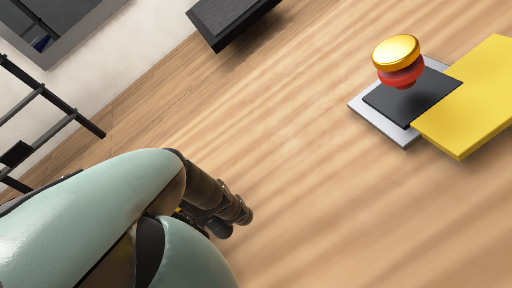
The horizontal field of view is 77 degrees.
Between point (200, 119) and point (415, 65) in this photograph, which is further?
point (200, 119)

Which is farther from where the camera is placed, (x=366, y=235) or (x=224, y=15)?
(x=224, y=15)

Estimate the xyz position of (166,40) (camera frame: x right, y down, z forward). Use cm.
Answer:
(-106.4, -123.1, 380.8)

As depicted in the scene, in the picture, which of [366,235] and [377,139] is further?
[377,139]

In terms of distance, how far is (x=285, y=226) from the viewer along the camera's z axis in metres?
0.472

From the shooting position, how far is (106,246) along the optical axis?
6.9 cm

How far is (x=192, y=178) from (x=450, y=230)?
12.89 inches

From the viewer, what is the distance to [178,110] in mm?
2760

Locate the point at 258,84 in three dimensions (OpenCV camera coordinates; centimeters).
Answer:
(0.6, -14.1, 75.9)

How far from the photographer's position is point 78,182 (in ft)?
0.273

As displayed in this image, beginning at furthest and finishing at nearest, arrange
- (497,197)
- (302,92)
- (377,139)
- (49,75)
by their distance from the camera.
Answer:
(49,75) → (302,92) → (377,139) → (497,197)

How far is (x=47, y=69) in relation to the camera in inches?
138.39

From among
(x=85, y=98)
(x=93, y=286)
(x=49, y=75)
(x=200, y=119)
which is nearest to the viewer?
(x=93, y=286)

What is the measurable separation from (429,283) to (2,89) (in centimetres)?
440.9

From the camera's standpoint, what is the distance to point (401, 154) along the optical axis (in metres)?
0.441

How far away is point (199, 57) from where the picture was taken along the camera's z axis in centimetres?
325.3

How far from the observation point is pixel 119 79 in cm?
386.5

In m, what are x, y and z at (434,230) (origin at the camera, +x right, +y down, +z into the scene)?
(0.201, 0.097, 0.360)

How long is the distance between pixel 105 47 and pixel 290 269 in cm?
386.5

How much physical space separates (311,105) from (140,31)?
3.585 meters

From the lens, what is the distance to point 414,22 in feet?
1.946

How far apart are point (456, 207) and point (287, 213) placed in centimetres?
21.9

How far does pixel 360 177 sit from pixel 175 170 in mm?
381
